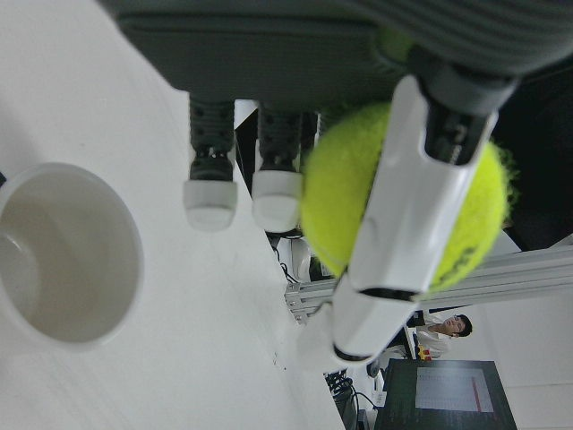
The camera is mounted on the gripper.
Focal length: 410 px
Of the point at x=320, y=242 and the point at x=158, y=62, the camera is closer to the point at x=158, y=62.
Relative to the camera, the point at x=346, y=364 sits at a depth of 11.9cm.
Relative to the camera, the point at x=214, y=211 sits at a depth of 14.7cm.
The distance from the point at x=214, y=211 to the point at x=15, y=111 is 23.8cm.
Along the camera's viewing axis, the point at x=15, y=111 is 29.7cm out.
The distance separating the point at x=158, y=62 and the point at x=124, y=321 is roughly 20.1cm.
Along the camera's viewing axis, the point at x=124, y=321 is 24.8cm out.
